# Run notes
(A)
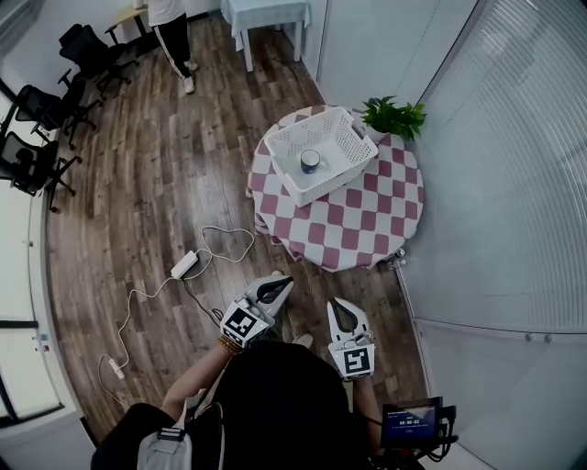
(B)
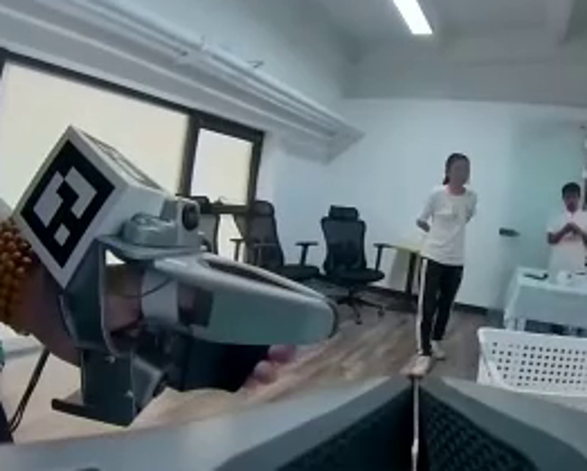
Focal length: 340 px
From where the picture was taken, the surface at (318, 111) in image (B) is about twelve feet away.
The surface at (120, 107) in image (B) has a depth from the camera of nine feet.
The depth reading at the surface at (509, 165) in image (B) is ten feet.
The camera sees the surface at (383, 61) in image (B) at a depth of thirteen feet.
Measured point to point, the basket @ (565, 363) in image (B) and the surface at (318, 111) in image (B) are eleven feet apart.
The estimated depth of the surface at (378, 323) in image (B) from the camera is eleven feet.
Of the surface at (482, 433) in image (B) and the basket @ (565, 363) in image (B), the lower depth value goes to the surface at (482, 433) in image (B).
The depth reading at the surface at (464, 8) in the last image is nine feet.
